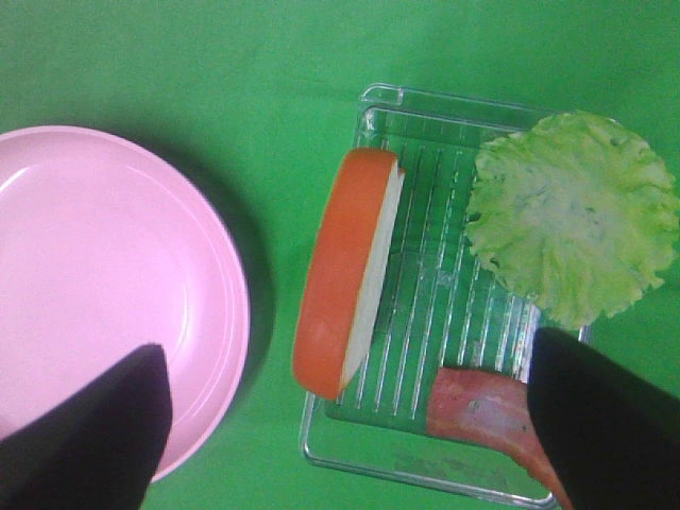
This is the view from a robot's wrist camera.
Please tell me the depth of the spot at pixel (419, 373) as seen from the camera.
around 31.8 centimeters

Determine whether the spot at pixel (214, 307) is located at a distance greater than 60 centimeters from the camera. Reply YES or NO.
NO

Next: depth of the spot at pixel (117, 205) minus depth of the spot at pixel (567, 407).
around 21.3 centimeters

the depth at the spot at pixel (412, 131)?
around 31.5 centimeters

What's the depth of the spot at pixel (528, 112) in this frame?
around 31.0 centimeters

